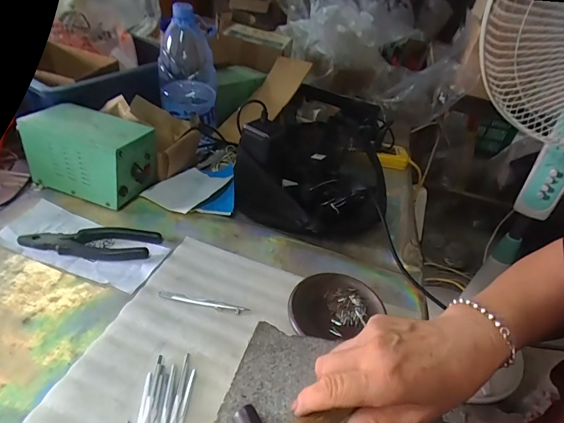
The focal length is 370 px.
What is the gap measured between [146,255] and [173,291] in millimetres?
73

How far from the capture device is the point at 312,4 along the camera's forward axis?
1.115 meters

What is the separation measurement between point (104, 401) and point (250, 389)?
0.140 meters

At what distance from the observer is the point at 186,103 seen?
2.479ft

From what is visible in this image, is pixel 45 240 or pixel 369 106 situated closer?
pixel 45 240

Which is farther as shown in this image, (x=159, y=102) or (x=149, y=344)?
(x=159, y=102)

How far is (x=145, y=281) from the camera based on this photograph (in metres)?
0.447

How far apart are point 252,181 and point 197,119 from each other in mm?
188

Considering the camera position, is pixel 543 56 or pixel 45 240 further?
pixel 543 56

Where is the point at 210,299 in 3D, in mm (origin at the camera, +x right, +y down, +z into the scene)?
(-84, 104, 437)

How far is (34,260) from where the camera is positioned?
45.8 cm

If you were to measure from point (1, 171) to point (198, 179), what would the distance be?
11.94 inches

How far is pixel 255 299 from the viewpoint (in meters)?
0.450

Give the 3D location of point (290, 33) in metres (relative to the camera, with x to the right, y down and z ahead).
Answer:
(0.025, -0.513, 1.069)

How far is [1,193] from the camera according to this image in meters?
0.549

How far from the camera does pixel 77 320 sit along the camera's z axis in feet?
1.324

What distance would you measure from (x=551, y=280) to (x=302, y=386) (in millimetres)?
233

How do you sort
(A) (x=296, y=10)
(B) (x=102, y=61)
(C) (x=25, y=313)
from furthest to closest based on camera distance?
(A) (x=296, y=10) → (B) (x=102, y=61) → (C) (x=25, y=313)

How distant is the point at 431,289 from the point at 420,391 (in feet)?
3.470

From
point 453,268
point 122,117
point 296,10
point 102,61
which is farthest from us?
point 453,268

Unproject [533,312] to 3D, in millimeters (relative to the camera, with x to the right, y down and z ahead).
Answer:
(207, 83, 304)

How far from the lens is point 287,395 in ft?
1.013

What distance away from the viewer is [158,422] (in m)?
0.323
